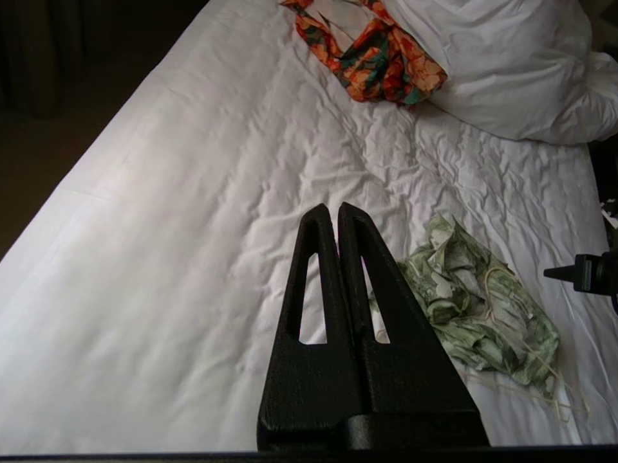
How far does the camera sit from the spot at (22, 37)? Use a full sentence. The spot at (22, 37) is at a depth of 99.8 centimetres.
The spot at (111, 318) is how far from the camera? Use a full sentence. Judging by eye, the spot at (111, 318) is 54.5 centimetres from the camera.
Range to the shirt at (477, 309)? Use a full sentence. The shirt at (477, 309) lies at roughly 73.9 centimetres from the camera.
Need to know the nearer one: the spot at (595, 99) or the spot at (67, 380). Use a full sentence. Looking at the spot at (595, 99) and the spot at (67, 380), the camera sits closer to the spot at (67, 380).
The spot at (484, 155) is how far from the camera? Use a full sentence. Relative to the camera, the spot at (484, 155) sits at a depth of 107.4 centimetres.
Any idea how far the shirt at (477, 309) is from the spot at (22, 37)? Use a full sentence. A straight line from the shirt at (477, 309) to the spot at (22, 37) would be 120.9 centimetres long.
